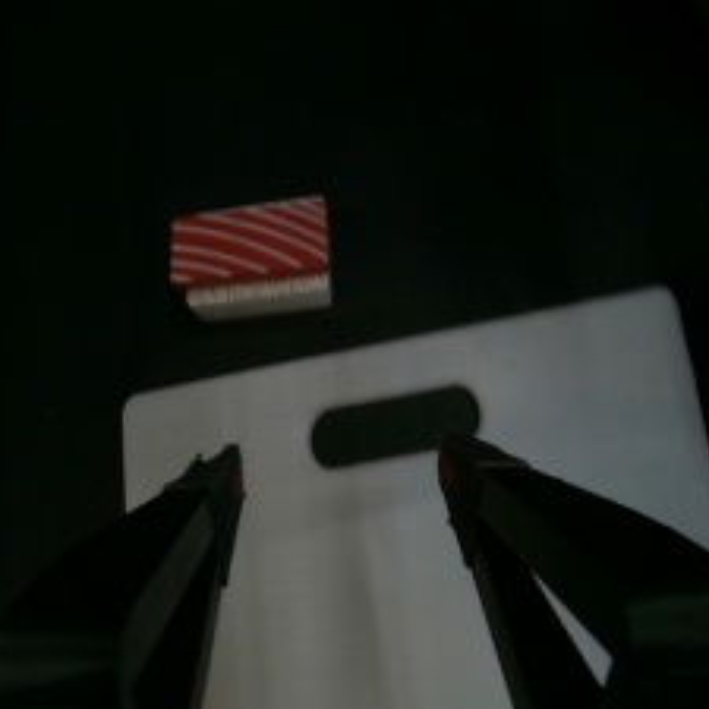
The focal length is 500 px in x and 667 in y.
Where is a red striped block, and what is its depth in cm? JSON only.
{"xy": [250, 259], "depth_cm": 24.6}
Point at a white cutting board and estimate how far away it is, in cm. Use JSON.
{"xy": [417, 600], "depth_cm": 23.2}
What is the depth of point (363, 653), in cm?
23.0
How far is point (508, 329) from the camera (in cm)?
25.1
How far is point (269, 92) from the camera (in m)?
0.294
